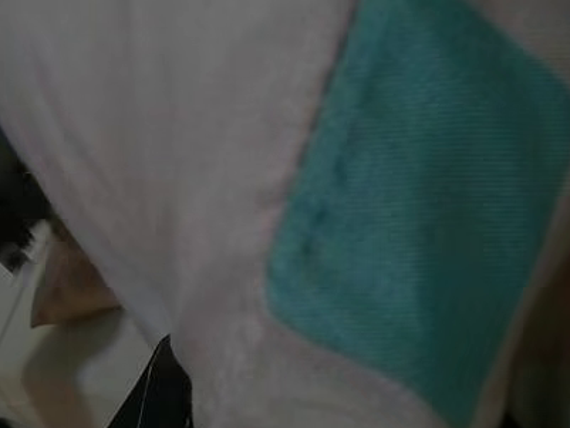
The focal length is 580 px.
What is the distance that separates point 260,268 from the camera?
0.199 ft

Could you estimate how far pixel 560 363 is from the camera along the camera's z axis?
8.7 cm

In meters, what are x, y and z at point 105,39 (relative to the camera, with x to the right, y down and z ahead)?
(-0.025, -0.025, 0.082)

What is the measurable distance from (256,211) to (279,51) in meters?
0.02

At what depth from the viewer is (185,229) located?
0.227 feet

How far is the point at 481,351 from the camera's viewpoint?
0.06 m

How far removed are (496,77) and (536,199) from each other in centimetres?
1.3

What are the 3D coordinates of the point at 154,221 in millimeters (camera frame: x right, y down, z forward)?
(-18, 1, 80)

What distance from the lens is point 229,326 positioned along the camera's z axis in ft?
0.21

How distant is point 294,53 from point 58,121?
50 mm

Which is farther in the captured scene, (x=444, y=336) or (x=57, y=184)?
(x=57, y=184)

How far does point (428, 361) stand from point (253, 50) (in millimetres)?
38

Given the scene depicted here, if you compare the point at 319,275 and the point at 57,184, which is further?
the point at 57,184

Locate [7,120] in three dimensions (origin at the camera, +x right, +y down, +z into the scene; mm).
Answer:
(-56, -19, 114)

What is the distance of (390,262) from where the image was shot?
0.189 ft

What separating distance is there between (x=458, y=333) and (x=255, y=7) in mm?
41

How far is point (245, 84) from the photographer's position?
6.4 cm

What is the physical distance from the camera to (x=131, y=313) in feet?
0.37

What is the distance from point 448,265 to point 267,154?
0.072 feet

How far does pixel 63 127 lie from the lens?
0.09 m
